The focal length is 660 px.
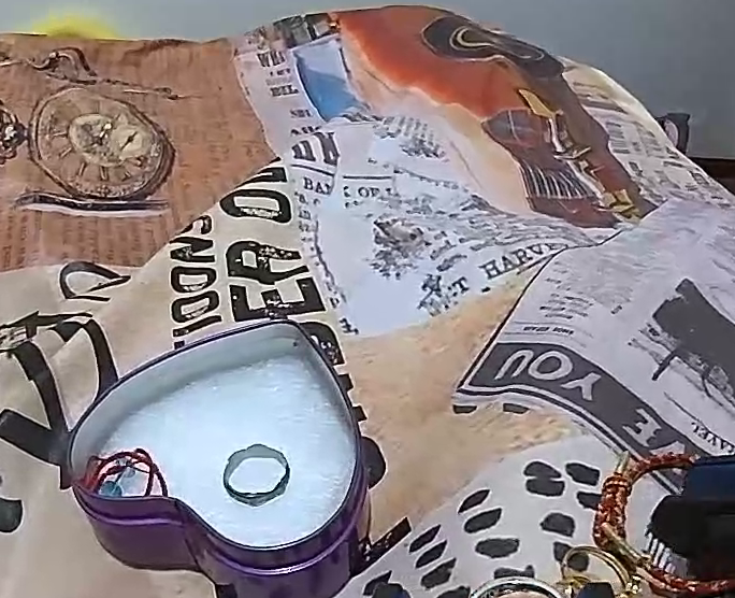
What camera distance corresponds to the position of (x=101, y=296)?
0.359 metres

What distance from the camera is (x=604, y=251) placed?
1.085ft

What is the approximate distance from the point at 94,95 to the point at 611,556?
554 mm

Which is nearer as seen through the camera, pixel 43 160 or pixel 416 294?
pixel 416 294

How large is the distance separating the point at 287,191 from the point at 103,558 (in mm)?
228

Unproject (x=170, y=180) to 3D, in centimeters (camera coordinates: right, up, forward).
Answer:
(-16.1, 10.0, 51.7)

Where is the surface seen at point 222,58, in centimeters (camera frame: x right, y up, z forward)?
(-17.1, 27.6, 70.8)

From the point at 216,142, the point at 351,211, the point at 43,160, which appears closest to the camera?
the point at 351,211

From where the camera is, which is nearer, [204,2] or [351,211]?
[351,211]

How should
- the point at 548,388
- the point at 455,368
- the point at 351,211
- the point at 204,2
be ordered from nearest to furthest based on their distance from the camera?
the point at 548,388
the point at 455,368
the point at 351,211
the point at 204,2

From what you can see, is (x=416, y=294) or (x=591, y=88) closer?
(x=416, y=294)

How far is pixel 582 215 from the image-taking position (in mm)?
412

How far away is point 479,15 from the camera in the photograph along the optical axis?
1.459m

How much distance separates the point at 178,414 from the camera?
22.2 centimetres

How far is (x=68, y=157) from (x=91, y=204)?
0.051 m

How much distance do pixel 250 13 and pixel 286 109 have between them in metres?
0.786

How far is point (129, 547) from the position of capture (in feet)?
0.631

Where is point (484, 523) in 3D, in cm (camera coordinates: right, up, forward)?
(3.2, -6.2, 17.3)

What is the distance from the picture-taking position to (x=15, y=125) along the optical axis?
1.502 ft

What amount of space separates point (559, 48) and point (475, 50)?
105.8 centimetres

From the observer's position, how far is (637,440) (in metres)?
0.196

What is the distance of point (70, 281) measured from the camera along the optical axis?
41.5 centimetres

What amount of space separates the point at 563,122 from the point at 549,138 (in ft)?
0.116
